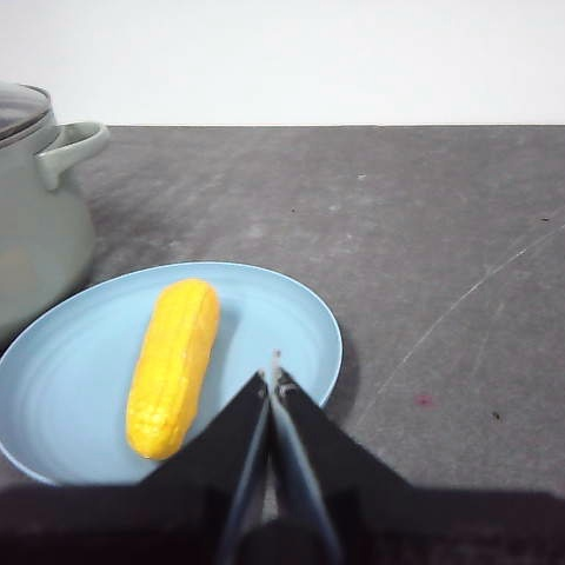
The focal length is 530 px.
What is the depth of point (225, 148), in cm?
70.3
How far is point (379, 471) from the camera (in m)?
0.085
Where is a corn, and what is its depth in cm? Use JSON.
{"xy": [174, 358], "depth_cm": 28.2}
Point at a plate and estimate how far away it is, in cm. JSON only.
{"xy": [62, 379], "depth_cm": 32.1}
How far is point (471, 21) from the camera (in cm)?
64.2
